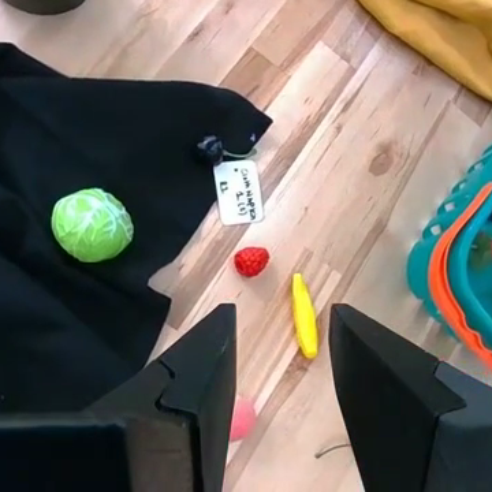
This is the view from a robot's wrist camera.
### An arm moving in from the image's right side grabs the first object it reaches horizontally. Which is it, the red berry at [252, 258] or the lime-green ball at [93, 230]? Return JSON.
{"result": "the red berry"}

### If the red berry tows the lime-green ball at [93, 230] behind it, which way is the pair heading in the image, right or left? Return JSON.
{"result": "right"}

